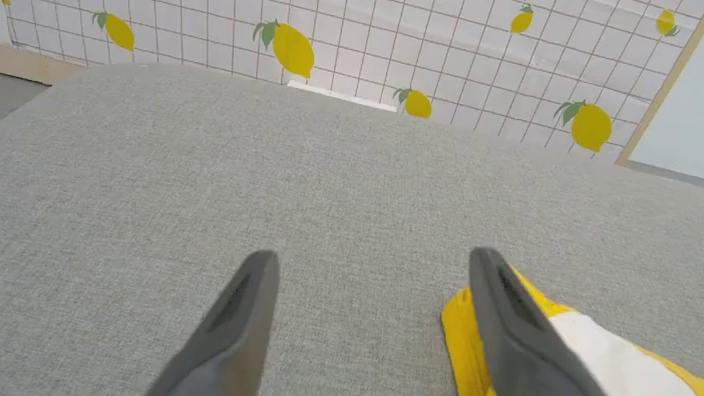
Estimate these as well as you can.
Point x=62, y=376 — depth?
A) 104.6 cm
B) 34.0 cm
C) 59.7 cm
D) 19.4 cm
D) 19.4 cm
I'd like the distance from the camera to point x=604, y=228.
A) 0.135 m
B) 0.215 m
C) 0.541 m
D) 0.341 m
D) 0.341 m
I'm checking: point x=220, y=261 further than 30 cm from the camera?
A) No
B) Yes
A) No
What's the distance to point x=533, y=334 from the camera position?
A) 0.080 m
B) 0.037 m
A) 0.080 m
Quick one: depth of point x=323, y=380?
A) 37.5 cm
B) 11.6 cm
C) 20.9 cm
C) 20.9 cm
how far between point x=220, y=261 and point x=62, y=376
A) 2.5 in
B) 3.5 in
B) 3.5 in
